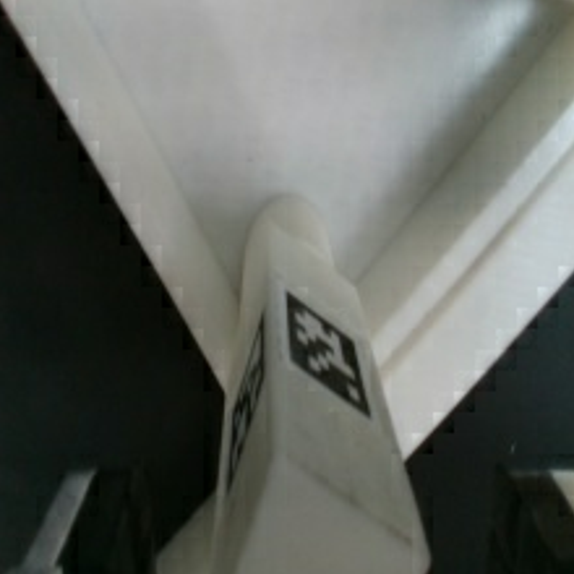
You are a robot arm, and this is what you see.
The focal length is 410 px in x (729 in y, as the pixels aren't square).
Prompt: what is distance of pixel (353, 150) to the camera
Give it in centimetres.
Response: 14.4 cm

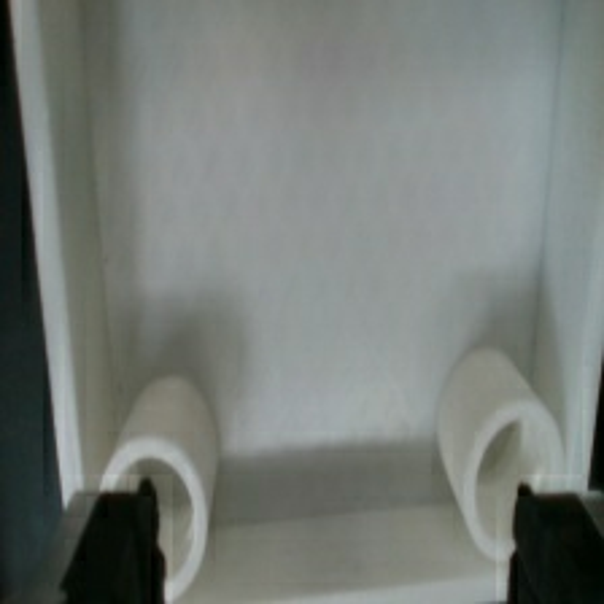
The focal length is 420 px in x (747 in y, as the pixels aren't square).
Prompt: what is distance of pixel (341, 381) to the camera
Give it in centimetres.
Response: 15.1 cm

